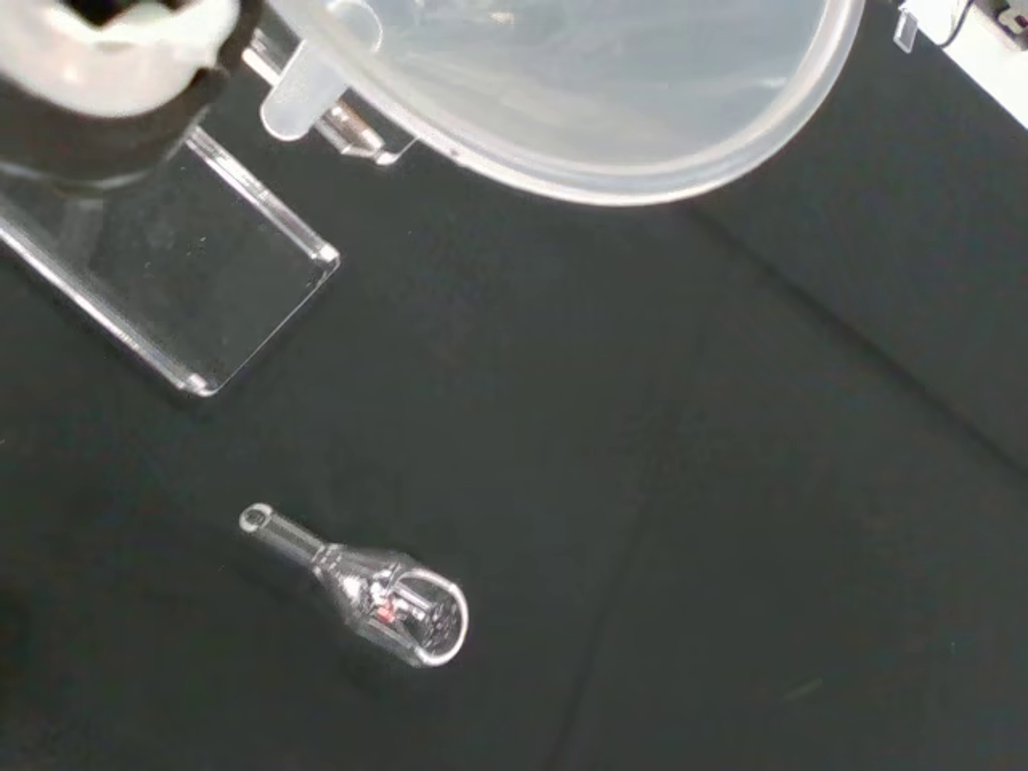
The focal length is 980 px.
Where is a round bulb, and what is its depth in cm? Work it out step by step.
Pixel: (378, 593)
Edges: (242, 511), (463, 643)
Apparent size = sqrt((463 - 242)^2 + (643 - 511)^2) = 257 px
True size ≈ 11.2 cm
Distance = focal length * true size / apparent size = 980 * 11.2 / 257 = 42.7 cm
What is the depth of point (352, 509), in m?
0.432
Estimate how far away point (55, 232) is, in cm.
40.7
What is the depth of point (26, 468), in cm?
37.2
